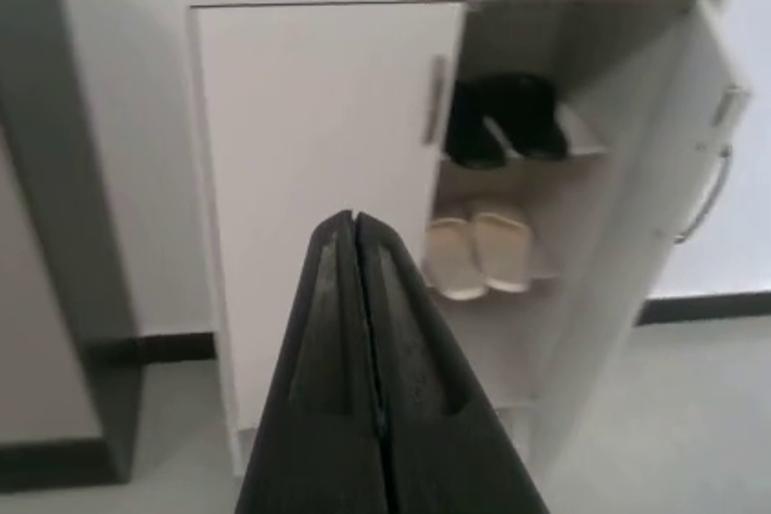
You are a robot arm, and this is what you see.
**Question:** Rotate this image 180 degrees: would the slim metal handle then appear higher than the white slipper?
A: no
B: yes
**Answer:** A: no

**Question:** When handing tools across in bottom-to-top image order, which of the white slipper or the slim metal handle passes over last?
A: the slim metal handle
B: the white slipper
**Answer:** A: the slim metal handle

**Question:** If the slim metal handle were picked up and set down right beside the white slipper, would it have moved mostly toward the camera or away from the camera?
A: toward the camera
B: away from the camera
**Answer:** B: away from the camera

